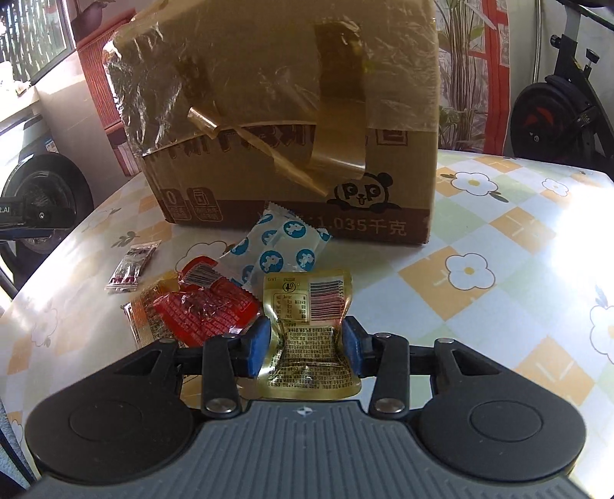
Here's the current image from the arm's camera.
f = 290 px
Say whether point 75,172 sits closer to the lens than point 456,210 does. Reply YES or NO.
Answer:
NO
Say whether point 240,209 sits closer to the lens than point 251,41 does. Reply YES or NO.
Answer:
NO
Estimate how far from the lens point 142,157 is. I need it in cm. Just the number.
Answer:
24.6
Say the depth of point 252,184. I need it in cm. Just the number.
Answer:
22.9
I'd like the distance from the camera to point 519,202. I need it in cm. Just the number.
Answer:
23.5
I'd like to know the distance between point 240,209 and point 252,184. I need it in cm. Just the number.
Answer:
3.3
